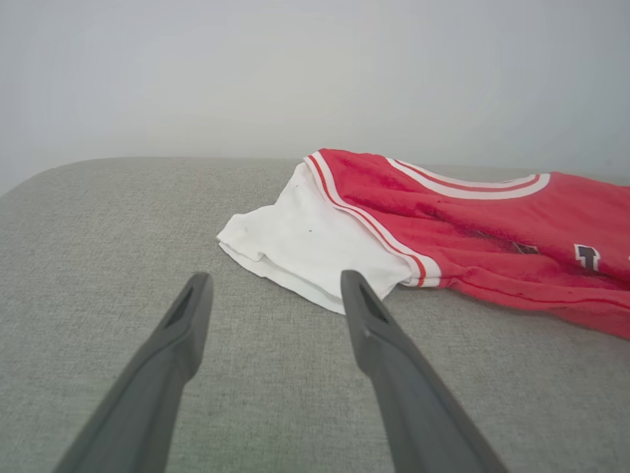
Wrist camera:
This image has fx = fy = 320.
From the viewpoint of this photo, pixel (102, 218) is 28.5 cm away.
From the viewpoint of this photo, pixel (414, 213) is 27.5 cm away.
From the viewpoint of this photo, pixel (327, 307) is 20.8 cm away.
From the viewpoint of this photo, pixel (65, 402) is 16.2 cm away.
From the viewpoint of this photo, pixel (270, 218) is 26.3 cm away.
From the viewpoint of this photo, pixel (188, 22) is 40.5 cm away.
